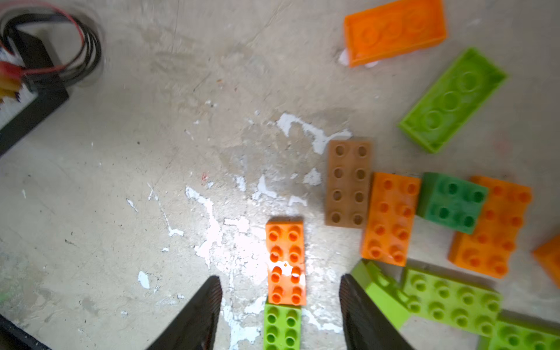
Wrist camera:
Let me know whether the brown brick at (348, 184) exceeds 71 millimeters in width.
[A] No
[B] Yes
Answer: A
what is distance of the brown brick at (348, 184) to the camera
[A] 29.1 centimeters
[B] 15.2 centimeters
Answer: B
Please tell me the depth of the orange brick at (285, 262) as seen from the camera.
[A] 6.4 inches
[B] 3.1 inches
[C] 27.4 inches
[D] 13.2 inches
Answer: A
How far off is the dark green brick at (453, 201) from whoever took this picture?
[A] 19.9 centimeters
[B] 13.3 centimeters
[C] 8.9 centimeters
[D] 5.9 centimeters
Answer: B
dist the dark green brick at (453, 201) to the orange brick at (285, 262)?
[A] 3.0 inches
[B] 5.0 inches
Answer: B
